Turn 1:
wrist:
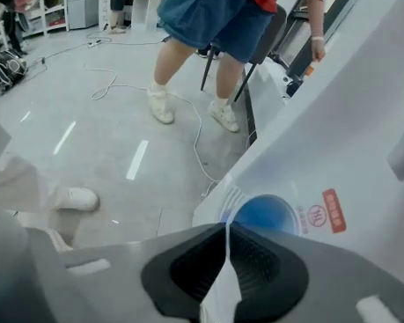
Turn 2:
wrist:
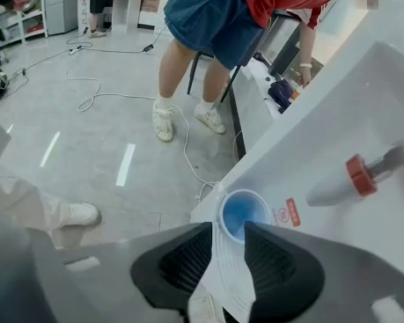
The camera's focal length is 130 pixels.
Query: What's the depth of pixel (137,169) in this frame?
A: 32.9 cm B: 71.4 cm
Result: B: 71.4 cm
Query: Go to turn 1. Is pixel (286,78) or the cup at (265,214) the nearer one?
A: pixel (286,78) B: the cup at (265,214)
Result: B: the cup at (265,214)
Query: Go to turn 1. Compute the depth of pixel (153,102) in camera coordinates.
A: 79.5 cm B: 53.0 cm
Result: A: 79.5 cm
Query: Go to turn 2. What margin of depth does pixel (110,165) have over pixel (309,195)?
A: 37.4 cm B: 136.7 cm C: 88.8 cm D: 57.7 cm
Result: D: 57.7 cm
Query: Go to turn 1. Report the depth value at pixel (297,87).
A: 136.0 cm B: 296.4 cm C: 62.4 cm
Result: C: 62.4 cm
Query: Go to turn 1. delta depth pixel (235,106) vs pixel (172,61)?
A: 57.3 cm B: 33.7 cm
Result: A: 57.3 cm
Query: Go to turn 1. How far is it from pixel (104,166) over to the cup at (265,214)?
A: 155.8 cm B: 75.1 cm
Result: B: 75.1 cm
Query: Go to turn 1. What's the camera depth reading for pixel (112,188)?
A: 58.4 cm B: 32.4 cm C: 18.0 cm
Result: A: 58.4 cm
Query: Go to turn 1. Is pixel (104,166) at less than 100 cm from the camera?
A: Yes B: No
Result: A: Yes
